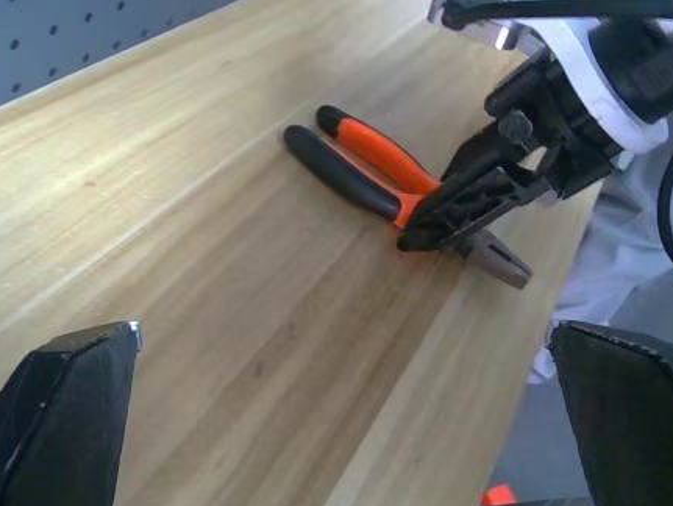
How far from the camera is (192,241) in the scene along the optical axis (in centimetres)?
28.9

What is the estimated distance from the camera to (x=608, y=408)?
0.294 feet

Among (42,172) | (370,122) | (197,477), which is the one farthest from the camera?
(370,122)

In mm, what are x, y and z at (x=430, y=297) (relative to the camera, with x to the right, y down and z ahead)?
(48, 23, 321)

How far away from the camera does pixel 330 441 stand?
0.249m

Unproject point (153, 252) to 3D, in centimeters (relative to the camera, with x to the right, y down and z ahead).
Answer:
(-8.3, 0.0, 27.6)

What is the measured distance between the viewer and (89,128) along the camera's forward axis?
12.22 inches

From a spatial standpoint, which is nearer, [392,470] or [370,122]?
[392,470]

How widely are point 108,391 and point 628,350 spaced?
7.3cm

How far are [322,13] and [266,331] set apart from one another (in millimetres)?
302

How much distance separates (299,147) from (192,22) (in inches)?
5.15

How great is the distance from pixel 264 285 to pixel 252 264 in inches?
0.51

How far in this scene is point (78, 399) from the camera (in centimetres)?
7.5

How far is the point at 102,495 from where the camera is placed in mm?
80

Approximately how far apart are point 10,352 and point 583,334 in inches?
8.18

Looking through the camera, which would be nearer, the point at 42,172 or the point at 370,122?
the point at 42,172

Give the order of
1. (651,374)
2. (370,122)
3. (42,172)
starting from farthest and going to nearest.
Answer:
(370,122), (42,172), (651,374)

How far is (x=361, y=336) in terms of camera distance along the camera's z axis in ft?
0.945

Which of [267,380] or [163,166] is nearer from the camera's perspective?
[267,380]

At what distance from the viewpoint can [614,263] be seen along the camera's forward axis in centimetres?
93.7

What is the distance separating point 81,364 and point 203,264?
20.7cm

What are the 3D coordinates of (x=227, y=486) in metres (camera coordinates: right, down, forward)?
(-0.041, 0.087, 0.223)

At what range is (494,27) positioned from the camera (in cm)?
27.0
